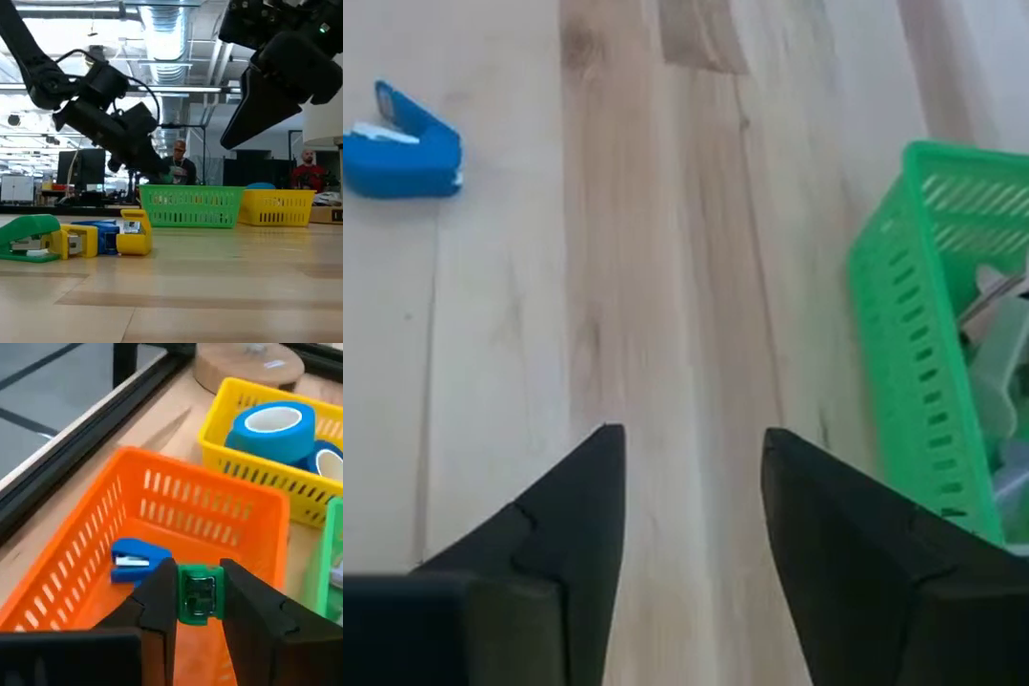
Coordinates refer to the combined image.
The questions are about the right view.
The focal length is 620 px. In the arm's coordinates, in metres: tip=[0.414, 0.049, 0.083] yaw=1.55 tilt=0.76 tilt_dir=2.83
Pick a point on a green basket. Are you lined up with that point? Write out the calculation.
Green basket: at (923, 381)
Going straight down, the gripper lands at: (589, 506)
Gap right in the image ≈ 0.100 m
Gap up in the image ≈ 0.039 m
Image right, in the arm's axes = (cos(yaw), sin(yaw)) = (cos(1.55), sin(1.55)) = (0.021, 1.000)
Image up, in the arm's axes = (-sin(yaw), cos(yaw)) = (-1.000, 0.021)
Move = gap right × image right + gap up × image up = 0.100 × (0.021, 1.000) + 0.039 × (-1.000, 0.021) = (-0.037, 0.101) m
New position = tip + move = (0.414, 0.049) + (-0.037, 0.101) = (0.377, 0.150) m
Distance to move = √((-0.037)² + 0.101²) = 0.108 m
Lined up (within 0.02 m)? 0.108 ≥ 0.02, so no
